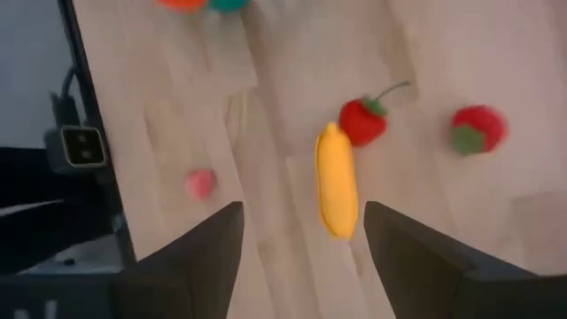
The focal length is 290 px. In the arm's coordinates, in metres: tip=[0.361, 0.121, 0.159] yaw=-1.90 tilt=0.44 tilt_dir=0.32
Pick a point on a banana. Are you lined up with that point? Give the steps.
Banana: at (336, 182)
Going straight down, the gripper lands at: (337, 181)
Error right in the image ≈ -0.001 m
Error up in the image ≈ 0.000 m
Image right, in the arm's axes = (cos(yaw), sin(yaw)) = (cos(-1.90), sin(-1.90)) = (-0.323, -0.946)
Image up, in the arm's axes = (-sin(yaw), cos(yaw)) = (0.946, -0.323)
Move = error right × image right + error up × image up = -0.001 × (-0.323, -0.946) + 0.000 × (0.946, -0.323) = (0.000, 0.001) m
New position = tip + move = (0.361, 0.121) + (0.000, 0.001) = (0.361, 0.122) m
Distance to move = √(0.000² + 0.001²) = 0.001 m
Lined up (within 0.02 m)? 0.001 < 0.02, so yes
